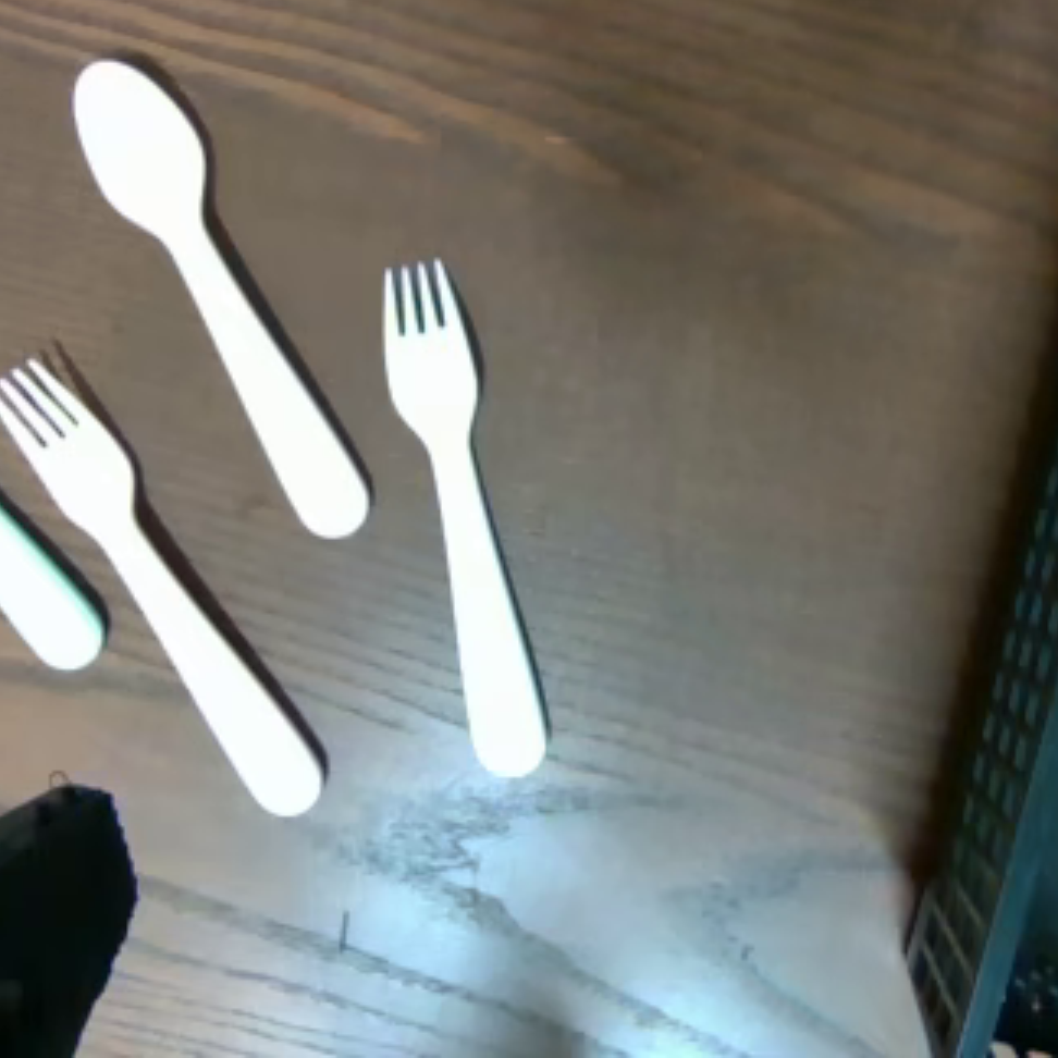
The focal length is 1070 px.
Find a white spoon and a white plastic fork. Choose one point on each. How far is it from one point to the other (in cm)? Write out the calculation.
White spoon: pixel (145, 145), depth: about 32.3 cm
White plastic fork: pixel (80, 458), depth: about 32.9 cm
Offset in the image plane: about 9.9 cm
Depth offset = 32.9 - 32.3 = 0.6 cm
Straight-line distance = sqrt(offset in the image plane^2 + depth offset^2) = sqrt(9.9^2 + 0.6^2) = 9.9 cm
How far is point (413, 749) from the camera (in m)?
0.332
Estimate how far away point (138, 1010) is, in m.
0.334
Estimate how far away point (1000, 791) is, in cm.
28.0
